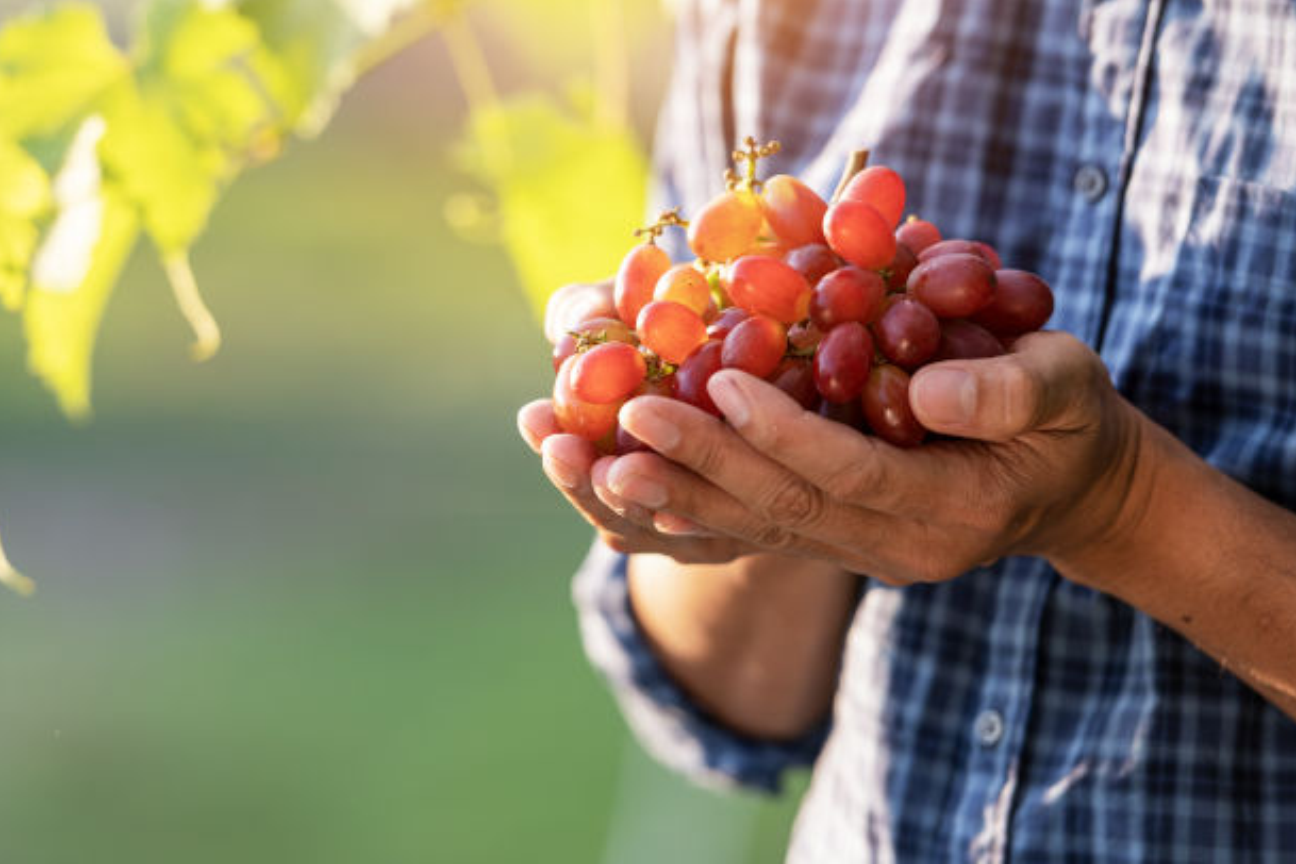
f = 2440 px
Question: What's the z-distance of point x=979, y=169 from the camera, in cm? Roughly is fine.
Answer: 89 cm

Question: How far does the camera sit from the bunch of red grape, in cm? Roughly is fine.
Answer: 74 cm

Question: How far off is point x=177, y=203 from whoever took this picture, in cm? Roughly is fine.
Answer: 91 cm

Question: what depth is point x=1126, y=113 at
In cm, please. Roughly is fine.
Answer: 86 cm

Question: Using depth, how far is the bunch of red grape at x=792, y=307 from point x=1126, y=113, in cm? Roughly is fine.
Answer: 19 cm

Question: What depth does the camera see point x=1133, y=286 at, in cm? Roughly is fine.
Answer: 86 cm

